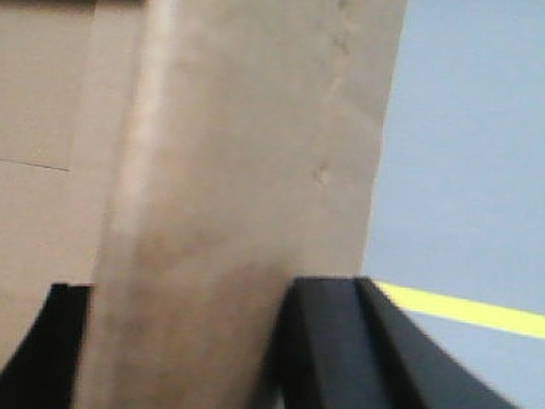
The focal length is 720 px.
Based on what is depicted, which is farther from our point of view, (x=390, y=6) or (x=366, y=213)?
(x=366, y=213)

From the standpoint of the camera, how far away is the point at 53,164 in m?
0.351

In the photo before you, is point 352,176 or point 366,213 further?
point 366,213

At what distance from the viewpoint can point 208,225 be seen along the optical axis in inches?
3.19

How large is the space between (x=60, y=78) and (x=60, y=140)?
0.032 metres

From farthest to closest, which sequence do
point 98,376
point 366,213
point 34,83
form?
point 34,83 > point 366,213 > point 98,376

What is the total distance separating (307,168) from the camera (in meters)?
0.123

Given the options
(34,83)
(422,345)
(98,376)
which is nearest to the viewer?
(98,376)

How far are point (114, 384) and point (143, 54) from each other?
1.30 inches

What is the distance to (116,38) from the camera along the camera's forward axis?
334 mm

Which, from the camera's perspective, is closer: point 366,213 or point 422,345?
point 422,345

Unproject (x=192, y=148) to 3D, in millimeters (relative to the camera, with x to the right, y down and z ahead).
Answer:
(-9, -6, 77)

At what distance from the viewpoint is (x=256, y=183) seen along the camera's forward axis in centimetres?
9.5

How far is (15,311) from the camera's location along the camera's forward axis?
33.9 cm

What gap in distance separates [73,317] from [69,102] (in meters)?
0.269

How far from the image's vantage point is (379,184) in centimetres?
79.4

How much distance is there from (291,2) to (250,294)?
0.040 meters

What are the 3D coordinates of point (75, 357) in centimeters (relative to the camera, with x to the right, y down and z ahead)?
(-2.6, 2.0, 9.5)

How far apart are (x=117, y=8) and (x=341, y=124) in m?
0.222

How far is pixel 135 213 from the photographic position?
0.071m

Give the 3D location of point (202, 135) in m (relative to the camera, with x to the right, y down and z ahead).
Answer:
(-0.008, -0.008, 0.078)

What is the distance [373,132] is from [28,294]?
0.212m

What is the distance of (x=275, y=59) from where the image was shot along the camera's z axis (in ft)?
0.317
